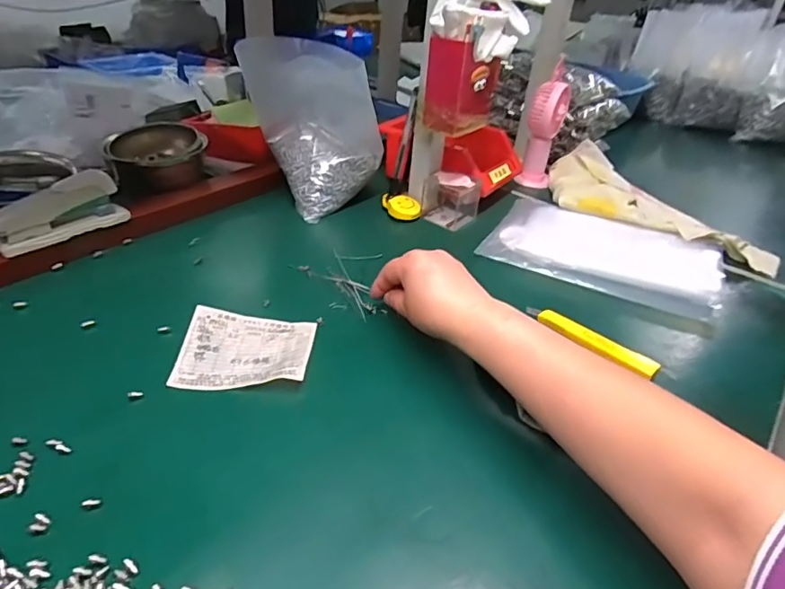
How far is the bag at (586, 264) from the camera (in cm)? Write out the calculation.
Edges: (492, 230), (721, 298)
Physical size ≈ 28.6 cm
Size in pixels = √((721 - 492)² + (298 - 230)²) = 239 px
Focal length ≈ 520 px
Distance = focal length · physical size / size in pixels = 520 · 28.6 / 239 = 62.2 cm
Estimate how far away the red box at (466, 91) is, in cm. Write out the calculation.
Edges: (461, 40), (461, 135)
Physical size ≈ 10.9 cm
Size in pixels = 135 - 40 = 95 px
Distance = focal length · physical size / size in pixels = 520 · 10.9 / 95 = 59.7 cm
